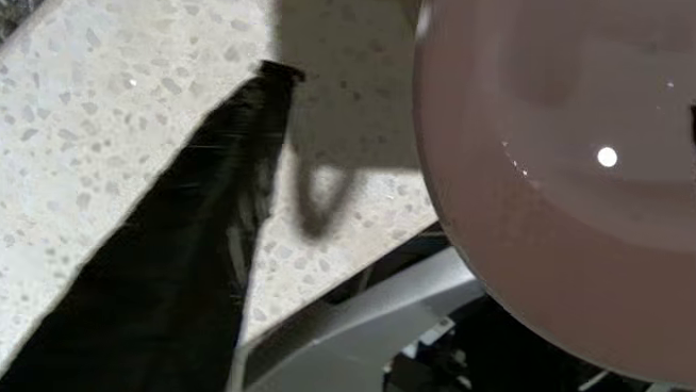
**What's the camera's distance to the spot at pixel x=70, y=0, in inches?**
Its depth is about 6.3 in.

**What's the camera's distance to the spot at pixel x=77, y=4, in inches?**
Its depth is about 6.3 in.

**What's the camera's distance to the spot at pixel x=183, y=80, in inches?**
Its depth is about 6.5 in.

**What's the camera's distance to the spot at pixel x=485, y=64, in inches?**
Its depth is about 5.7 in.

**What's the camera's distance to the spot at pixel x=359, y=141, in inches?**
Its depth is about 6.7 in.

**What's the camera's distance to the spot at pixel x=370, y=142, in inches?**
Its depth is about 6.6 in.

